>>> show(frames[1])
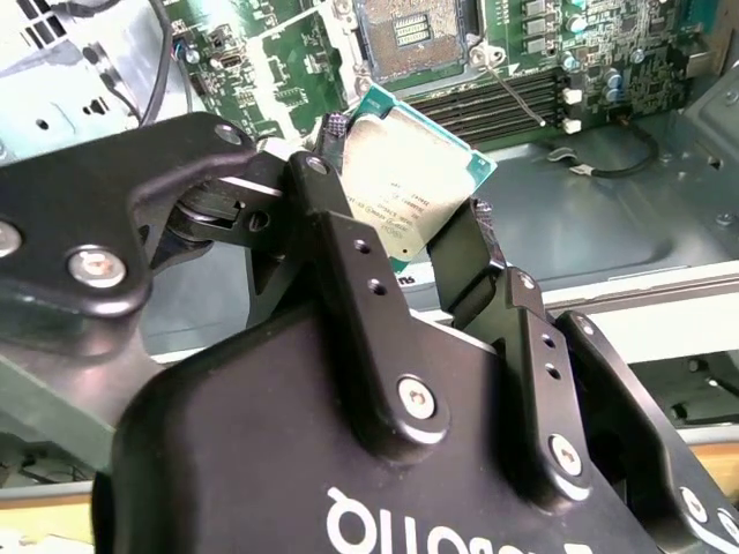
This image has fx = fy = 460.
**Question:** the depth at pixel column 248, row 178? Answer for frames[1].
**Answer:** Looks like 4.2 inches.

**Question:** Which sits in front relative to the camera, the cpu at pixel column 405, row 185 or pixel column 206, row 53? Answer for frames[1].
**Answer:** The nearer one is the cpu at pixel column 405, row 185.

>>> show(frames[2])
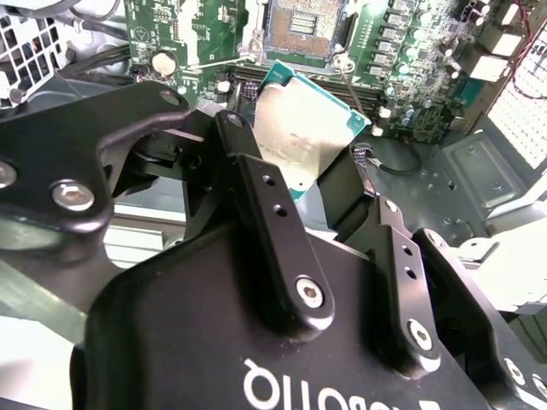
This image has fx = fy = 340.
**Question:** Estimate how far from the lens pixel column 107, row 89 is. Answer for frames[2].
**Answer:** 12.7 inches.

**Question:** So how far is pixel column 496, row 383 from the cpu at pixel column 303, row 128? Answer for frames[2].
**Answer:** Just about 4.3 inches.

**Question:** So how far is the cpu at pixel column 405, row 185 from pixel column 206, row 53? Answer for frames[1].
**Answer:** I get 8.0 inches.

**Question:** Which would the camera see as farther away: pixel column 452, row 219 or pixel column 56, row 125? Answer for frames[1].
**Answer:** Pixel column 56, row 125, I'd say.

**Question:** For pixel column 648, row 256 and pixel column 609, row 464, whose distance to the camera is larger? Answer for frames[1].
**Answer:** Pixel column 648, row 256, I'd say.

